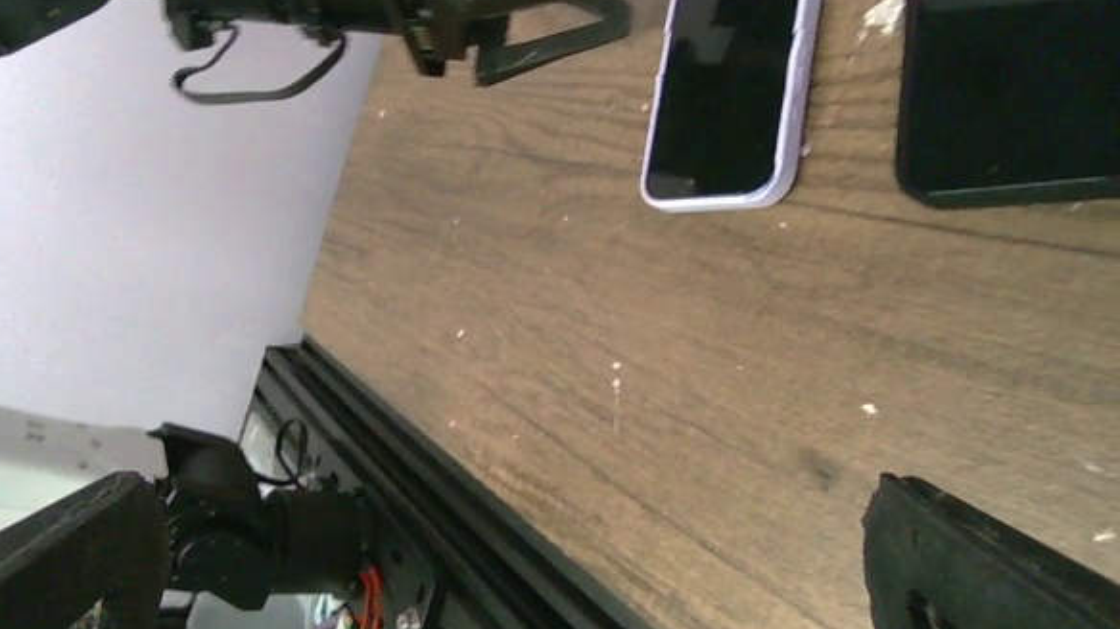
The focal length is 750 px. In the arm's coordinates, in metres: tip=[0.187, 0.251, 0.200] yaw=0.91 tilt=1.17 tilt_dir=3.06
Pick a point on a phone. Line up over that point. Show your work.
Phone: at (725, 131)
Spot straight below the gripper: (1077, 567)
Error right in the image: about -0.074 m
Error up in the image: about 0.170 m
Image right, in the arm's axes = (cos(yaw), sin(yaw)) = (cos(0.91), sin(0.91)) = (0.614, 0.790)
Image up, in the arm's axes = (-sin(yaw), cos(yaw)) = (-0.790, 0.614)
Move = error right * image right + error up * image up = -0.074 * (0.614, 0.790) + 0.170 * (-0.790, 0.614) = (-0.180, 0.046) m
Goal = tip + move = (0.187, 0.251) + (-0.180, 0.046) = (0.007, 0.297) m
Distance to move = sqrt((-0.180)^2 + 0.046^2) = 0.186 m
Lined up already (within 0.02 m)? 0.186 >= 0.02, so no
